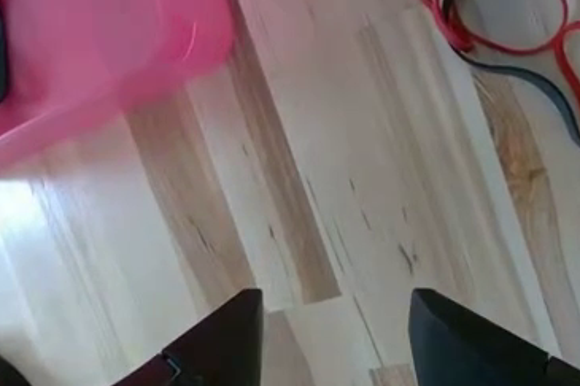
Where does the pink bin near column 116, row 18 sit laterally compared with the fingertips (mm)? 108 left
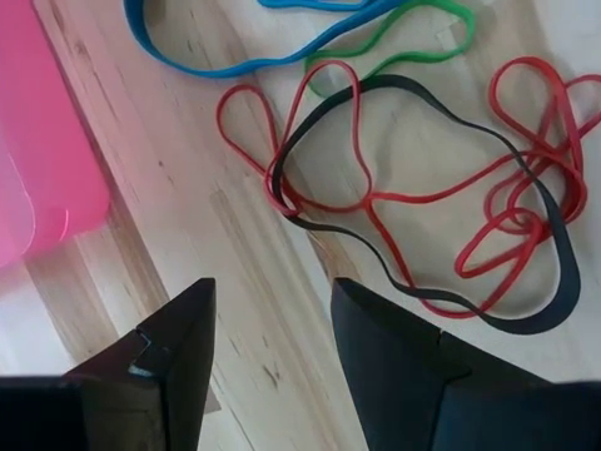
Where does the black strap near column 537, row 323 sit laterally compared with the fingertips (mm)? 117 right
